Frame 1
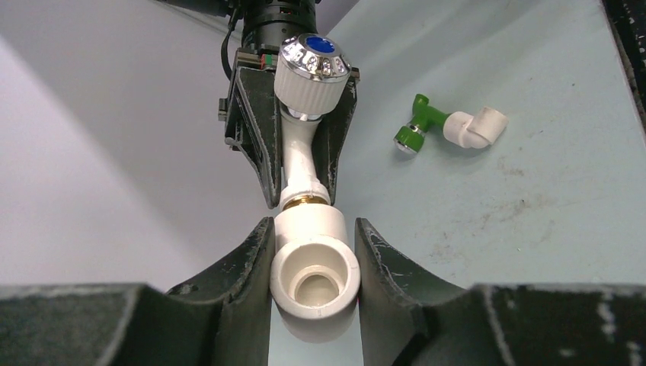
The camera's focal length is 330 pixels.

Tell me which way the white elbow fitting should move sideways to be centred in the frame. left
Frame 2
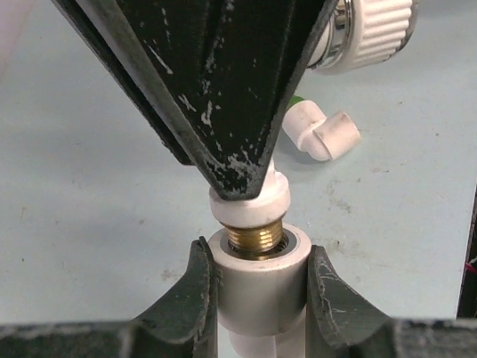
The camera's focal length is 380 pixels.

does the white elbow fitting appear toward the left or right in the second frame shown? right
